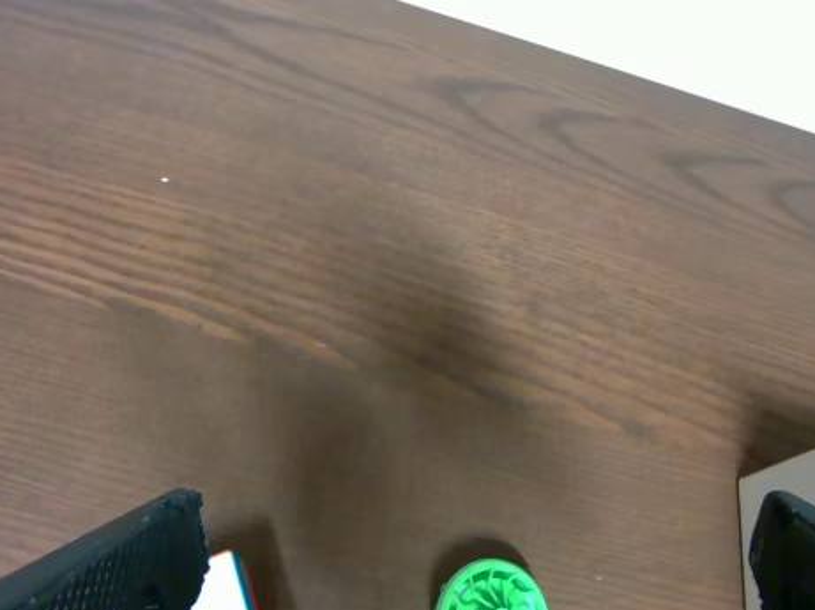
gripper line-up move for the round green toy - 1.0 cm right, 15.4 cm down
the round green toy distance from viewpoint - 25.7 cm
